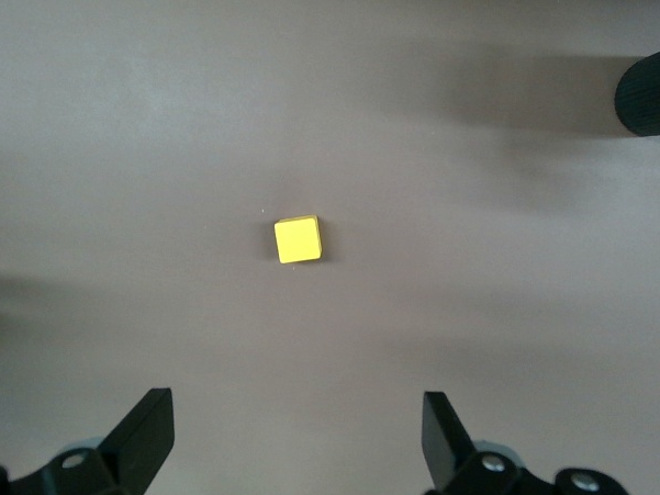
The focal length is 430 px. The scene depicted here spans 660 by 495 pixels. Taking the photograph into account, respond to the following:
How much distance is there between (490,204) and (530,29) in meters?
0.216

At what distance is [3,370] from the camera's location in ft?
1.963

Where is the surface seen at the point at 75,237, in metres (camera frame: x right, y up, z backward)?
(-0.341, 0.013, -0.564)

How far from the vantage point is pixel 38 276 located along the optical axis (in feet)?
1.883

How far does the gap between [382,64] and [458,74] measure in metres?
0.094

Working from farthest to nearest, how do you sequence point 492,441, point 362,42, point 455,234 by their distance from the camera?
point 492,441 > point 455,234 > point 362,42

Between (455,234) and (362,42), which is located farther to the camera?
(455,234)

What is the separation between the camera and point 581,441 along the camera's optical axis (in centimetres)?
60.0

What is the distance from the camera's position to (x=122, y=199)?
0.554 meters

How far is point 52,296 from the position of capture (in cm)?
57.9

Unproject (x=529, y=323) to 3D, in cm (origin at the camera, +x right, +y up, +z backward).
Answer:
(27.0, -10.3, -57.2)

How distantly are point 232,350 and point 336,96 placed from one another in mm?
366

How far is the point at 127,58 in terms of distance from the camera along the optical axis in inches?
20.67

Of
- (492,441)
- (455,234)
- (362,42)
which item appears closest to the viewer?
(362,42)

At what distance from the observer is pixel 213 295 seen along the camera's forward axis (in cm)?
57.4

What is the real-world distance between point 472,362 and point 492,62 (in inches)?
15.43

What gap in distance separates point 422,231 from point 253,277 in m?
0.232

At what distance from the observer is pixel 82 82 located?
53.1cm

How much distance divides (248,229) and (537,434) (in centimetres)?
49.6

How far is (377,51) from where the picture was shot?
1.701 feet

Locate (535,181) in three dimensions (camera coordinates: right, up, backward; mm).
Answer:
(262, 84, -541)

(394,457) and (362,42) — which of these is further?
(394,457)
